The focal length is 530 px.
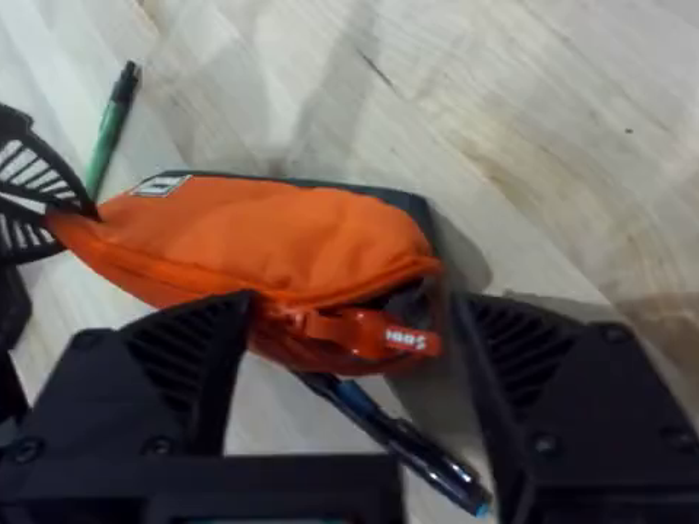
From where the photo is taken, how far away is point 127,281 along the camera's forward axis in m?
0.238

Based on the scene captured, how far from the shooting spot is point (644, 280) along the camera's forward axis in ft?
0.674

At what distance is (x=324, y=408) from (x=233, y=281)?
11.3cm

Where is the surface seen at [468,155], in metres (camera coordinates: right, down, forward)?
(0.055, -0.050, 0.247)

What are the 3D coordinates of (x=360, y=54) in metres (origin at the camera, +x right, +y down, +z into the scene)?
(0.006, -0.111, 0.282)

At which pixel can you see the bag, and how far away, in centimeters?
(257, 240), 22.2 centimeters

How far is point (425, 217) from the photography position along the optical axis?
25.4 cm

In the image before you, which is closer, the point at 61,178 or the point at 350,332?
the point at 350,332

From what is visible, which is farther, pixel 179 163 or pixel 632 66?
pixel 179 163

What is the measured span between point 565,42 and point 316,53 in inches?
5.36

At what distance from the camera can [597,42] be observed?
0.703 ft

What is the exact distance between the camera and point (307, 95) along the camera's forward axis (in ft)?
0.995

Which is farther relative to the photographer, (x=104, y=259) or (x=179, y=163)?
(x=179, y=163)

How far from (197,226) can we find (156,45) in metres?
0.216

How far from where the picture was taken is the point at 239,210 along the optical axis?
239mm

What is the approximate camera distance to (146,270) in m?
0.232

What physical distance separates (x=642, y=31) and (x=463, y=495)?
0.681 feet

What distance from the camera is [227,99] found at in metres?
0.342
